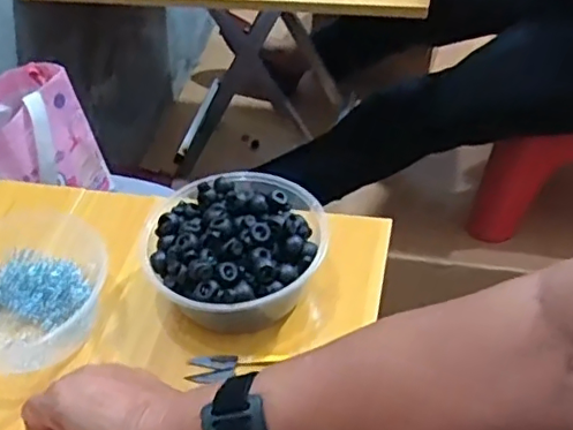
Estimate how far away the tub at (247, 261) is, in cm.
51.9
